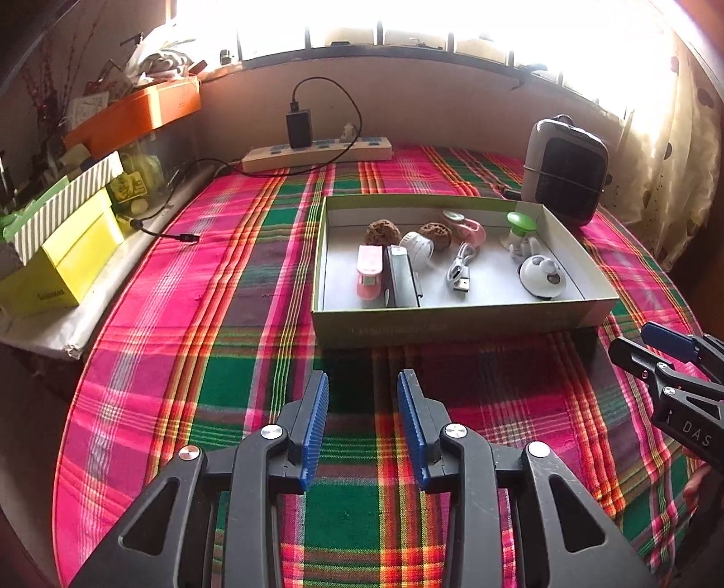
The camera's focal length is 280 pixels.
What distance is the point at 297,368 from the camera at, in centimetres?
16.9 cm

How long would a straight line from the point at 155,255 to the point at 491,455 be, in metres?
0.357 m

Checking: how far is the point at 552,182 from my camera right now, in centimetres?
26.1 cm

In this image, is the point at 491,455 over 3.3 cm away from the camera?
yes

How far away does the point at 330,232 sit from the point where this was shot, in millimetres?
265 mm

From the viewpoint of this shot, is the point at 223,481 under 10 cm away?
yes

